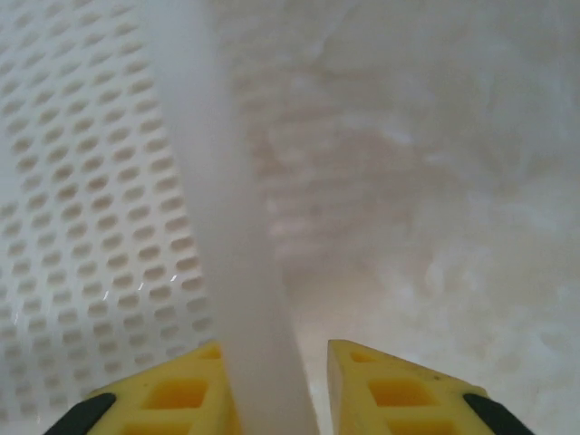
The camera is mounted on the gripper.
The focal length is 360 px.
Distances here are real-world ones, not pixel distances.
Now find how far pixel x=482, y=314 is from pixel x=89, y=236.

about 17.2 cm

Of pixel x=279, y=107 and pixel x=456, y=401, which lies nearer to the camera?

pixel x=456, y=401

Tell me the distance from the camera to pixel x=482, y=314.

about 15.6 cm

